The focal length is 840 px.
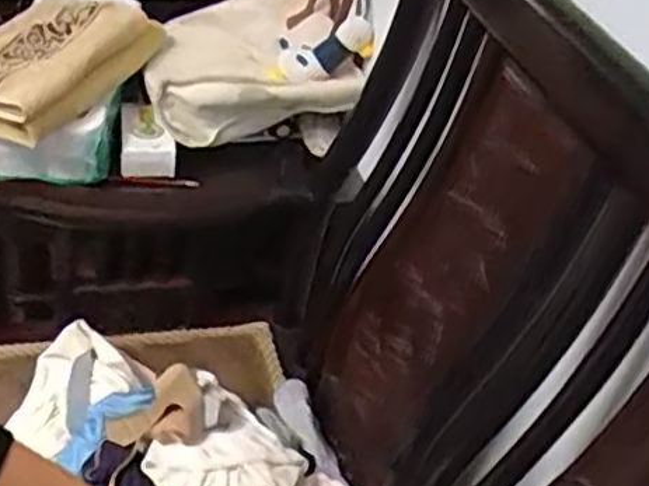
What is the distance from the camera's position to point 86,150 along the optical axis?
1.158 m

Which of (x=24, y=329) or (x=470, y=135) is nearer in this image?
(x=470, y=135)

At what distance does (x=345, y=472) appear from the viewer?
1.150 m

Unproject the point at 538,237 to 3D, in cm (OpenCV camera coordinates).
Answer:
(19.9, -0.6, 80.6)

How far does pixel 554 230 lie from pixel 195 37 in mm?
919

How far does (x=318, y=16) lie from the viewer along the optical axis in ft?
4.687

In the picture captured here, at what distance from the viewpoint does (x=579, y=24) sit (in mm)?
737

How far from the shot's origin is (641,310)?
2.312 feet

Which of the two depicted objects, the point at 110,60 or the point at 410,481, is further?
the point at 110,60

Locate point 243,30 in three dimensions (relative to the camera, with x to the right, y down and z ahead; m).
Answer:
(-0.143, -0.375, 1.460)

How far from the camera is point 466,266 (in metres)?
0.891

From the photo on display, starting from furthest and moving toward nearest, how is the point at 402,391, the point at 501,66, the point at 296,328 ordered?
the point at 296,328 > the point at 402,391 > the point at 501,66

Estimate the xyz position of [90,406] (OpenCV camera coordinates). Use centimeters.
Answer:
(-29.9, 20.9, 106.9)

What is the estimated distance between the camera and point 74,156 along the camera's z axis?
116.1 cm

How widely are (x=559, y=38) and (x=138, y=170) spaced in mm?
683

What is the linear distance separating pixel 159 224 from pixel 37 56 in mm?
310

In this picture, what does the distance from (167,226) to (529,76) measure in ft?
2.072

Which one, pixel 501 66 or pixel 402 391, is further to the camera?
pixel 402 391

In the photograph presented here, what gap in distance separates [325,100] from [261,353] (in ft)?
1.292

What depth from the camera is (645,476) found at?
0.700 metres

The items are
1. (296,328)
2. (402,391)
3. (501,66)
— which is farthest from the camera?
(296,328)

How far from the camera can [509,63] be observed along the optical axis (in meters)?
0.835

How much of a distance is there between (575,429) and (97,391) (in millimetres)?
610
